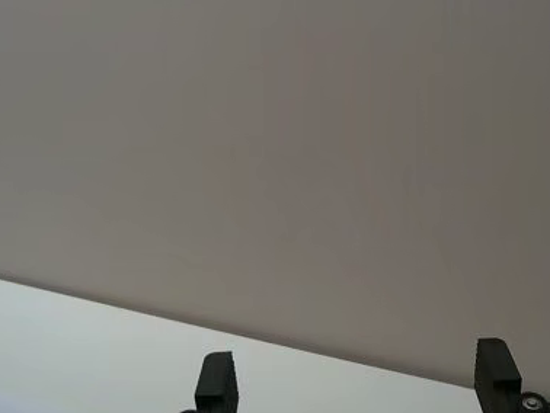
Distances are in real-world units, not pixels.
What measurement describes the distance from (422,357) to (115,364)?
252 mm

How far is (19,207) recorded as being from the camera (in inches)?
23.11

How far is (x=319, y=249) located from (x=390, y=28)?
18.8cm

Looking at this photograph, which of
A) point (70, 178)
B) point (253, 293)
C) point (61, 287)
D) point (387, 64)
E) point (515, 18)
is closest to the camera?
point (515, 18)

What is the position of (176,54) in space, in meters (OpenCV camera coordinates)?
(-0.076, -0.120, 0.467)

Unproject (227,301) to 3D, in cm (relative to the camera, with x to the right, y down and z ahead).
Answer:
(-4.1, 8.6, 52.4)

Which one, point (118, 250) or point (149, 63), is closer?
point (149, 63)

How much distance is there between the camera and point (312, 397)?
428 millimetres

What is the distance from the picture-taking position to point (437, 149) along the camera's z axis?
407mm

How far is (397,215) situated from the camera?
44.4cm

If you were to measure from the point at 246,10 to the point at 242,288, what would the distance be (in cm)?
23.4

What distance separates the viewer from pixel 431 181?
0.421 meters

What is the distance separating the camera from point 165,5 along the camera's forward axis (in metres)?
0.451

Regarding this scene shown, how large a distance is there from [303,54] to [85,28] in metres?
0.194

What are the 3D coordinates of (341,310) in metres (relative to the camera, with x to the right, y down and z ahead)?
(0.057, 0.089, 0.485)

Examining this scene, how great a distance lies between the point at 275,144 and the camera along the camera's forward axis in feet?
1.521

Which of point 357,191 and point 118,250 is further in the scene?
point 118,250

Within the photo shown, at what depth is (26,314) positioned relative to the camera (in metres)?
0.551

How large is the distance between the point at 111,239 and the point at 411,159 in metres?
0.293

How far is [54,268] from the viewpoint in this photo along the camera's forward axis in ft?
1.942

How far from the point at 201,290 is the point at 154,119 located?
0.513 ft

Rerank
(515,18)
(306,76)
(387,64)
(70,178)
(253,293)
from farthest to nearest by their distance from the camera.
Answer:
1. (70,178)
2. (253,293)
3. (306,76)
4. (387,64)
5. (515,18)

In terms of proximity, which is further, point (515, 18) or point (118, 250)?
point (118, 250)
